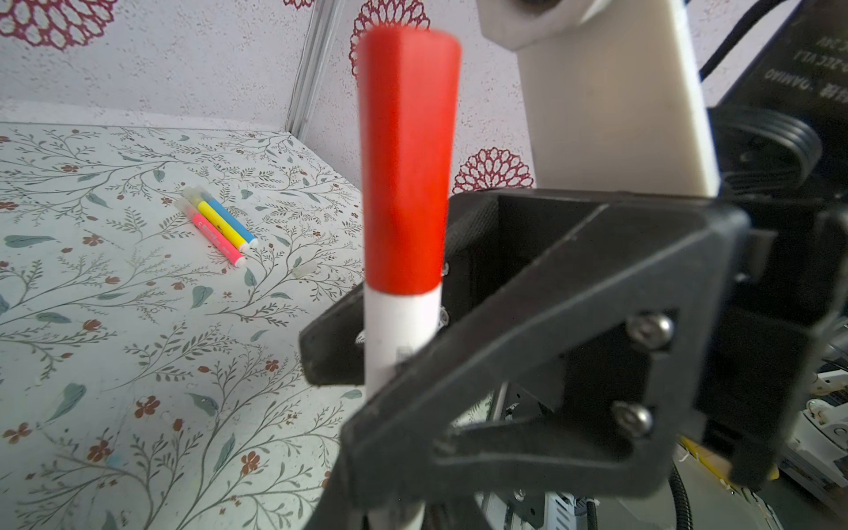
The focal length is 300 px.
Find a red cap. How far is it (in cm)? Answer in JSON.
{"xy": [407, 59], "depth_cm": 4.1}
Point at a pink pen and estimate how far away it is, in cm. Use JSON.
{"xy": [183, 205], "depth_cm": 41.4}
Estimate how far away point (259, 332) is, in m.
0.345
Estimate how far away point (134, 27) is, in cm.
46.4
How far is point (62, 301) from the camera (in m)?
0.274
